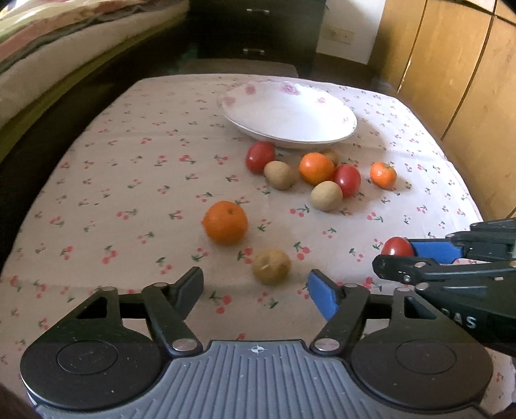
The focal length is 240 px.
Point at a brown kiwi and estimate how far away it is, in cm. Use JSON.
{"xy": [271, 266], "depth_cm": 16.1}
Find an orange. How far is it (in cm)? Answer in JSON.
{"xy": [224, 221], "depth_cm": 17.5}
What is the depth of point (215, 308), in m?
0.159
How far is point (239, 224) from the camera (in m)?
0.180
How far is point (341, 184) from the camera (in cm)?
22.6
